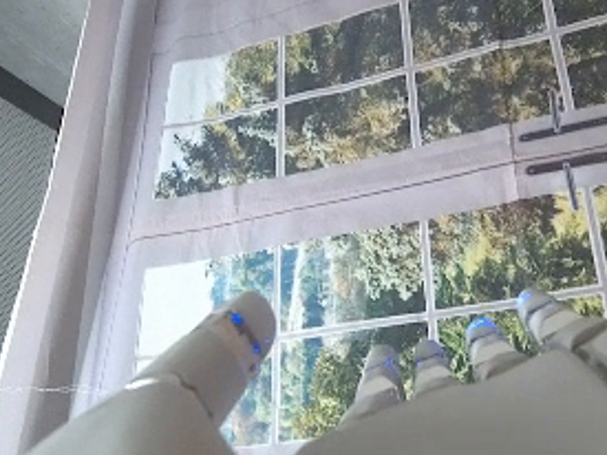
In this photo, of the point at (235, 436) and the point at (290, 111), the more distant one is the point at (290, 111).
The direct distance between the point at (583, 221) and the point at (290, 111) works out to 17 inches.
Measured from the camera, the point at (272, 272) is 26 inches away.
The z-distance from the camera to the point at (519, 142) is 23 inches.
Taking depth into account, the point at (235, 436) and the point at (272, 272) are 7 inches apart.
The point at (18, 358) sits 29 inches from the camera.
